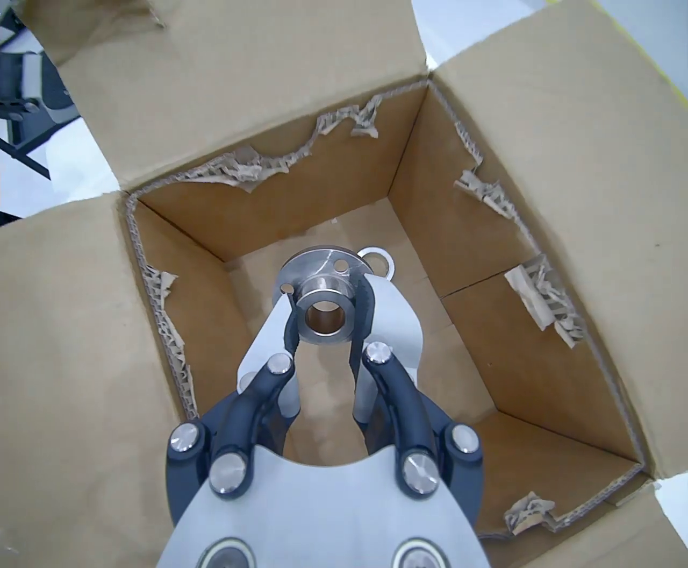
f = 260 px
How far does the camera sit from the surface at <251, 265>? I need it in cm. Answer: ~32.5 cm
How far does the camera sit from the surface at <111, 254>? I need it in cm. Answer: ~16.0 cm
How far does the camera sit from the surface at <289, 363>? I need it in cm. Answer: ~9.3 cm
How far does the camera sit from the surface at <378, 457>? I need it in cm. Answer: ~6.5 cm
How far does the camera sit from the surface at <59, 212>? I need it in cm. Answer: ~16.0 cm
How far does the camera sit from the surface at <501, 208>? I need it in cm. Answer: ~17.0 cm
